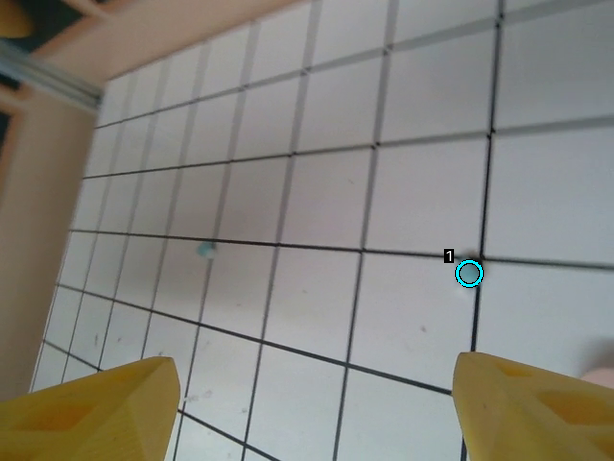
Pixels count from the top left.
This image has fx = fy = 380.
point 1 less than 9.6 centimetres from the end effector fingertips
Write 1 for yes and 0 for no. 0
